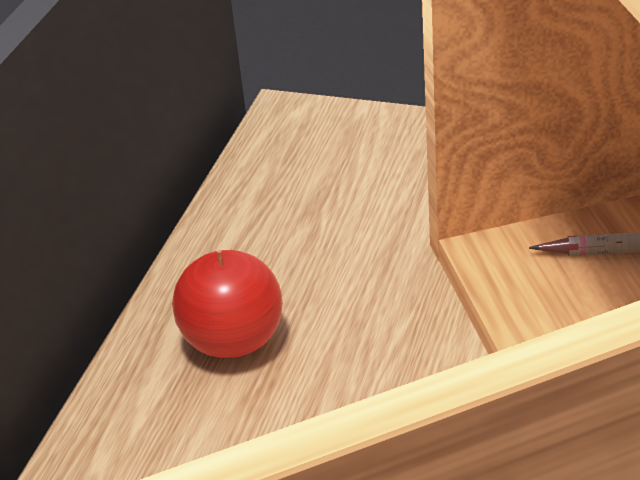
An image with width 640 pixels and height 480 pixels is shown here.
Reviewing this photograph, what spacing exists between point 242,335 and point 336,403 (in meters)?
0.066

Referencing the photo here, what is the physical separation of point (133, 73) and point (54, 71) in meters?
0.104

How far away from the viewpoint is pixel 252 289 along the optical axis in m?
0.760

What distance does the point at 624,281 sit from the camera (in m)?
0.792

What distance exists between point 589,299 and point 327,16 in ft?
5.356

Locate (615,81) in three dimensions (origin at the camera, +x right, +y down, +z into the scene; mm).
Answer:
(176, -94, 796)

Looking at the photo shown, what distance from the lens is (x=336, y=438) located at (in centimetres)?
30.7

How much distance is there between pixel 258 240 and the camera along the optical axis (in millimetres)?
877

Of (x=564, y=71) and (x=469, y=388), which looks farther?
(x=564, y=71)

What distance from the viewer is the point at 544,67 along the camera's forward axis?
77.7 cm

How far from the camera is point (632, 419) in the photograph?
0.340 m

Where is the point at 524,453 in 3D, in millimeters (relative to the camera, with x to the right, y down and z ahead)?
(50, 53, 330)

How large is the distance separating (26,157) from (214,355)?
0.511ft

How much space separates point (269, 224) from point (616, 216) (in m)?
0.225

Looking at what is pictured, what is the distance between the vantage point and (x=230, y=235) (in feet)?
2.899

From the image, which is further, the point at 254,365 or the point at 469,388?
the point at 254,365

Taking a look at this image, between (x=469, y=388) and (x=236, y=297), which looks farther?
(x=236, y=297)

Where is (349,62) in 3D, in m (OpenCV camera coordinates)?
(0.049, -0.295, 2.226)

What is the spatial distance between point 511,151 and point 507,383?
0.504 m

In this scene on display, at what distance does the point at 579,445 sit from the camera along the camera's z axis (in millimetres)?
338

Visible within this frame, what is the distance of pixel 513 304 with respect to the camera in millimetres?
784
